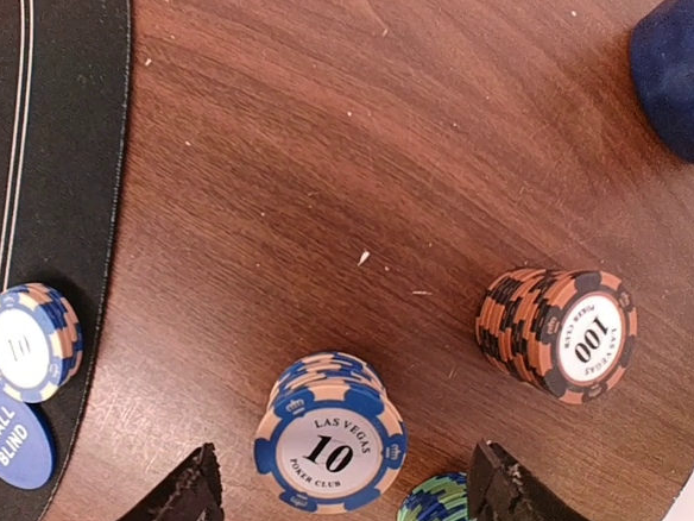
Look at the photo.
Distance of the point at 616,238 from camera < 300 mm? yes
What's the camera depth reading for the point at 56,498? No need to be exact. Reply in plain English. From the lens, the point at 56,498 is about 122 mm away.
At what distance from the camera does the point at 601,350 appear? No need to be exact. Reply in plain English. Measured from the camera, the point at 601,350 is 102 mm away.
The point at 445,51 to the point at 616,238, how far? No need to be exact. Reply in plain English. The point at 616,238 lies at a distance from the point at 445,51 of about 105 mm.
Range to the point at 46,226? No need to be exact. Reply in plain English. The z-distance from the camera to the point at 46,226 is 119 mm.
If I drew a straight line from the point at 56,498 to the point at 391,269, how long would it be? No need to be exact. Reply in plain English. Going straight from the point at 56,498 to the point at 391,269 covers 174 mm.
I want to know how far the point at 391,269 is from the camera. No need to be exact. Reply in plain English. In camera coordinates, the point at 391,269 has a depth of 135 mm.
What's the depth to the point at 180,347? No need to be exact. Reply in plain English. The point at 180,347 appears at a camera distance of 128 mm.
